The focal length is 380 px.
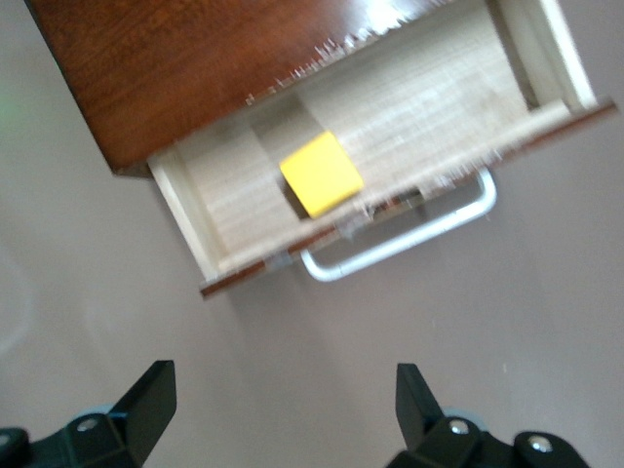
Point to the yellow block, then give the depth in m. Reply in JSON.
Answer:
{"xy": [322, 173], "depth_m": 0.289}

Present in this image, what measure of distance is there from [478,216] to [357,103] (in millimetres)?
217

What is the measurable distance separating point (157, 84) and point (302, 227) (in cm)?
15.4

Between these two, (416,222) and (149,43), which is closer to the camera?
(149,43)

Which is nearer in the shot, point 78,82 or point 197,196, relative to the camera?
point 78,82

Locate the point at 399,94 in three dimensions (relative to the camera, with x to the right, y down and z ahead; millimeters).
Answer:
(73, -122, 324)

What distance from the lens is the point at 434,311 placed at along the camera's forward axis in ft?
1.517

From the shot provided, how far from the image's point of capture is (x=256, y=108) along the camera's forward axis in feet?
1.103

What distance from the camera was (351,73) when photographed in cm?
32.5

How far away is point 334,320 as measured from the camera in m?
0.475

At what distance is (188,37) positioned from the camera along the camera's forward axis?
253mm

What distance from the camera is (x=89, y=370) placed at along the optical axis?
1.686 ft

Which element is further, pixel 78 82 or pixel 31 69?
pixel 31 69

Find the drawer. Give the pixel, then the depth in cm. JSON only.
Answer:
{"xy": [428, 107], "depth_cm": 32.3}

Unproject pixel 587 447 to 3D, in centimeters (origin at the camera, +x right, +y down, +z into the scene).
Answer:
(33.7, 26.1, 46.2)

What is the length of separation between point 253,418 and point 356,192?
355 mm

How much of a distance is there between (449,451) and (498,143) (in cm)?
24.0

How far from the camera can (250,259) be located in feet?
1.032

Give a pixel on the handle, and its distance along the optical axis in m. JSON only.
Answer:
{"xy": [409, 245], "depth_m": 0.457}

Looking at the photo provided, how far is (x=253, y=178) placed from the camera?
0.345 m
